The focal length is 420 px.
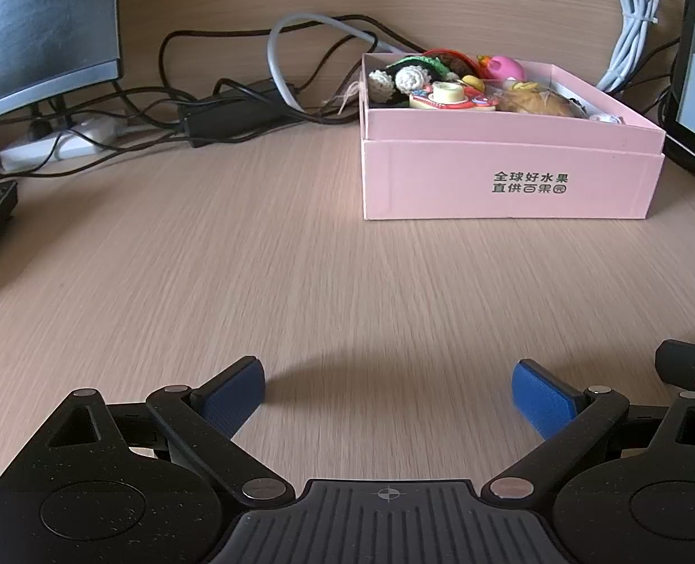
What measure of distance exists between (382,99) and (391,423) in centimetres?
21.9

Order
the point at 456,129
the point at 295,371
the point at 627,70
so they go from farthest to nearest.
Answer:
the point at 627,70 → the point at 456,129 → the point at 295,371

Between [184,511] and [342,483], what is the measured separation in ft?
0.087

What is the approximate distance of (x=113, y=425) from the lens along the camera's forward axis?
0.076 m

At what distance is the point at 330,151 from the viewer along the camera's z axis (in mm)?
332

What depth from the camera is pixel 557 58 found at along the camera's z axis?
374 millimetres

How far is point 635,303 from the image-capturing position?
180mm

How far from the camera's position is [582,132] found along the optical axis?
0.667 ft

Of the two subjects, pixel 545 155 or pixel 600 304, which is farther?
pixel 545 155

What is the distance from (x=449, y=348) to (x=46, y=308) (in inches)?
8.69

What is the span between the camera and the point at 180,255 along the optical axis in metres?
0.231

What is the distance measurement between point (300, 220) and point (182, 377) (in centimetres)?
12.5

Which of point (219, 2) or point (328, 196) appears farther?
point (219, 2)

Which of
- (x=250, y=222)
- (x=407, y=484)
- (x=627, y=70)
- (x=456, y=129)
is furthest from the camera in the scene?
(x=627, y=70)

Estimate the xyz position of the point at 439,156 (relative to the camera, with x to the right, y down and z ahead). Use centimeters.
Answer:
(4.9, -6.8, 21.8)

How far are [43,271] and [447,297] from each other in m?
0.253

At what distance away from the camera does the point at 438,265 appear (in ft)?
0.699

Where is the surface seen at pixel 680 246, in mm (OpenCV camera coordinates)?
(221, -22, 216)

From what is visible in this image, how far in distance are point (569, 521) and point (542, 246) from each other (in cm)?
19.8

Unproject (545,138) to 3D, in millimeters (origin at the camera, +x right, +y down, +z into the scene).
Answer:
(109, -80, 207)

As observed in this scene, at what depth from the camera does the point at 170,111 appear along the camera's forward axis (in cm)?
40.9

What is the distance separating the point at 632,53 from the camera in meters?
0.328
